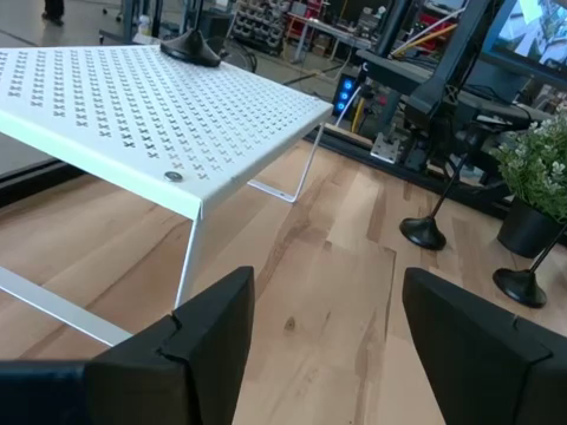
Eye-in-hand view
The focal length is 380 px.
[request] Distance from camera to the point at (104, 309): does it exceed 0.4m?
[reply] No
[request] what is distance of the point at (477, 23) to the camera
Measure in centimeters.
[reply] 57.3cm
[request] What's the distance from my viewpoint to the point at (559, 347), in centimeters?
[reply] 6.1cm
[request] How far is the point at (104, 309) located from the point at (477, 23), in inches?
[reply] 24.9in
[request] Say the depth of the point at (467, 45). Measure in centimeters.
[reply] 59.1cm
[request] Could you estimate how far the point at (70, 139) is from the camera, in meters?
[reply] 0.215m
